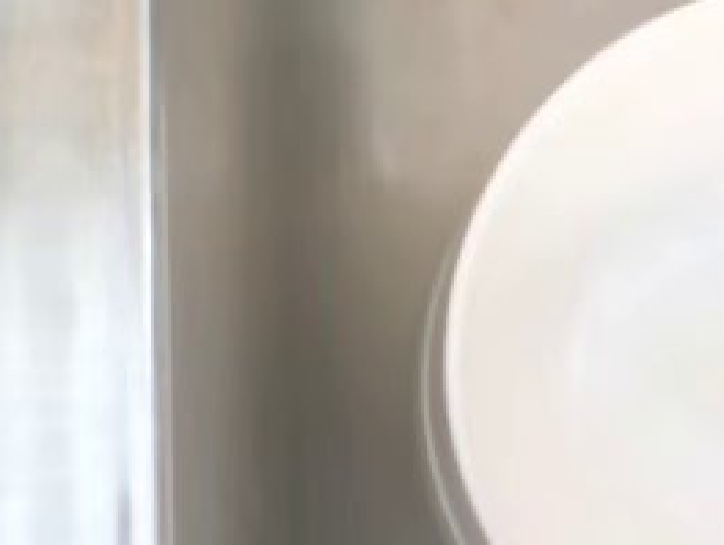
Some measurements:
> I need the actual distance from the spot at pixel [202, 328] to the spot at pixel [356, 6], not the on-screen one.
0.168 meters.
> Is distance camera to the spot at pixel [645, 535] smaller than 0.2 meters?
Nope.
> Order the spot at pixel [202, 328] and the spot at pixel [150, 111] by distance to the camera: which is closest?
The spot at pixel [150, 111].
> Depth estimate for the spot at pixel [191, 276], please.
0.256 meters.
